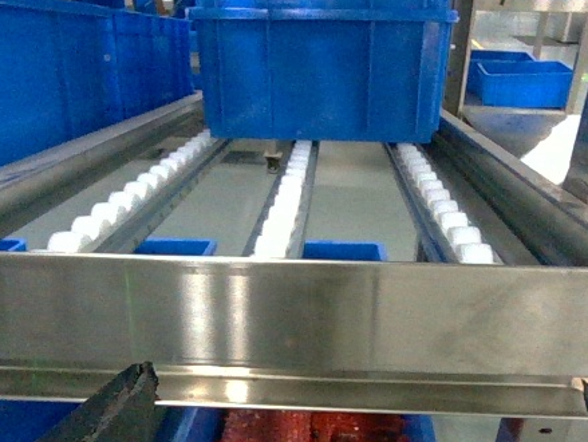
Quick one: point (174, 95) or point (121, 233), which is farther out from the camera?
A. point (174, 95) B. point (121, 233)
A
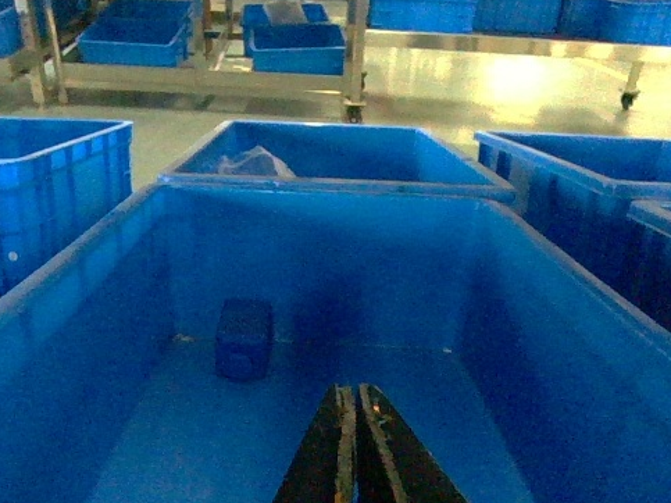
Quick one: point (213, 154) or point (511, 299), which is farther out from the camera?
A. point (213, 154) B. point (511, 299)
A
